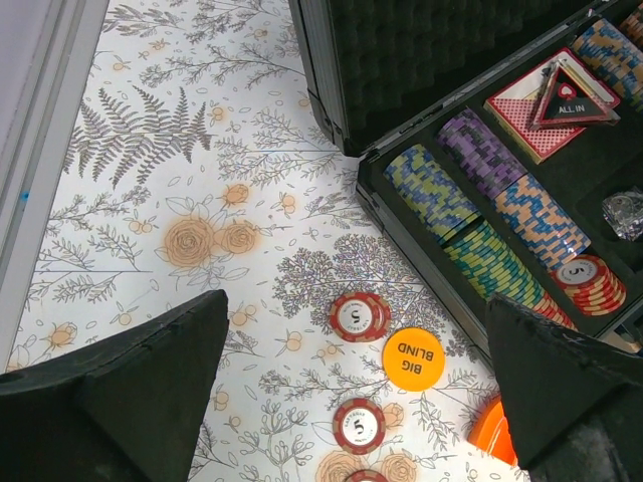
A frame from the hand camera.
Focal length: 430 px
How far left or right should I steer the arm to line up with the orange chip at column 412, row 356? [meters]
right by 0.043 m
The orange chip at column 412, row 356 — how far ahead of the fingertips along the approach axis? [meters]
0.069 m
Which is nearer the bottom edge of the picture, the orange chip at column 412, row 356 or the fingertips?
the orange chip at column 412, row 356
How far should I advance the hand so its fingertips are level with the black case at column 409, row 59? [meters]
0.220 m
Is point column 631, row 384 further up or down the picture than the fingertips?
down
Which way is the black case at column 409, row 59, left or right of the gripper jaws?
right
